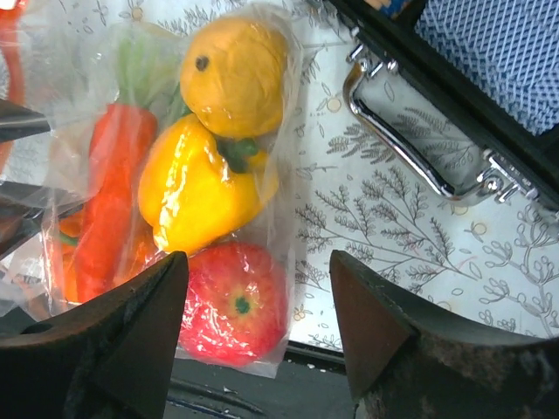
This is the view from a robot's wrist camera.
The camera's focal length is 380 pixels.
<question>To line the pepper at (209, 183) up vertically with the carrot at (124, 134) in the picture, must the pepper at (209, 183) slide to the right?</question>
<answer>no</answer>
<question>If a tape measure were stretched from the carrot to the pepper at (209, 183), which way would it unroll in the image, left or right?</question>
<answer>right</answer>
